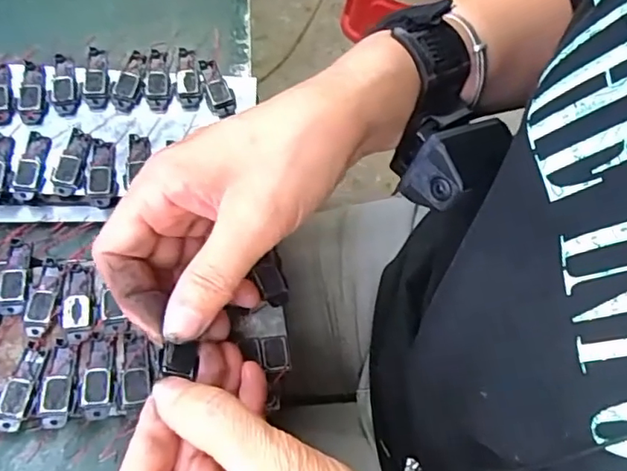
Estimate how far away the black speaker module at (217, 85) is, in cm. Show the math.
Edge pixels: (212, 60), (224, 117)
Actual size ≈ 3.5 cm
Size in pixels = sqrt((224 - 212)^2 + (117 - 60)^2) = 58 px
Focal length ≈ 560 px
Depth = focal length * actual size / size in pixels = 560 * 3.5 / 58 = 33.8 cm
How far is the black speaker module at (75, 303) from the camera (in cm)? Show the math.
Edge pixels: (77, 262), (77, 344)
Actual size ≈ 4.0 cm
Size in pixels = 344 - 262 = 82 px
Depth = focal length * actual size / size in pixels = 560 * 4.0 / 82 = 27.3 cm
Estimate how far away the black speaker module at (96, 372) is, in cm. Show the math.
Edge pixels: (98, 335), (95, 420)
Actual size ≈ 4.0 cm
Size in pixels = sqrt((98 - 95)^2 + (420 - 335)^2) = 85 px
Depth = focal length * actual size / size in pixels = 560 * 4.0 / 85 = 26.4 cm
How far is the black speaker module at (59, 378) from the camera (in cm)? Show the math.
Edge pixels: (62, 339), (50, 429)
Actual size ≈ 4.2 cm
Size in pixels = sqrt((62 - 50)^2 + (429 - 339)^2) = 91 px
Depth = focal length * actual size / size in pixels = 560 * 4.2 / 91 = 25.8 cm
